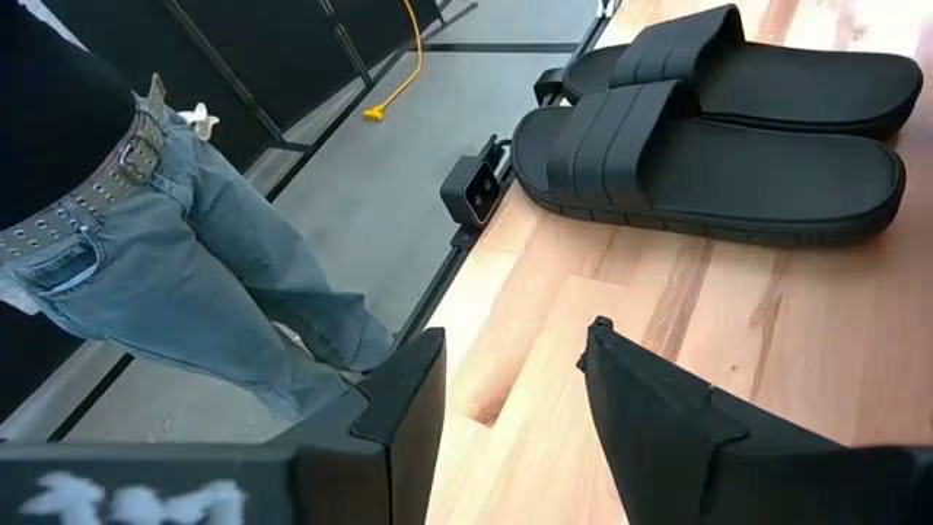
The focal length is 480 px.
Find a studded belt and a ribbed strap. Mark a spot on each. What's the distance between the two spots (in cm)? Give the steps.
Studded belt: pixel (124, 172), depth ≈ 65.8 cm
Ribbed strap: pixel (662, 56), depth ≈ 38.5 cm
Offset across the image ≈ 64.0 cm
Depth offset = 65.8 - 38.5 = 27.3 cm
Straight-line distance = √(offset across the image² + depth offset²) = √(64.0² + 27.3²) = 69.6 cm
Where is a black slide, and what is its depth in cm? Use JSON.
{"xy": [623, 161], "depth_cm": 33.8}
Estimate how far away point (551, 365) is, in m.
0.339
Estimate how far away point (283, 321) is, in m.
1.116
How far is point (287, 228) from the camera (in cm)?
102.2
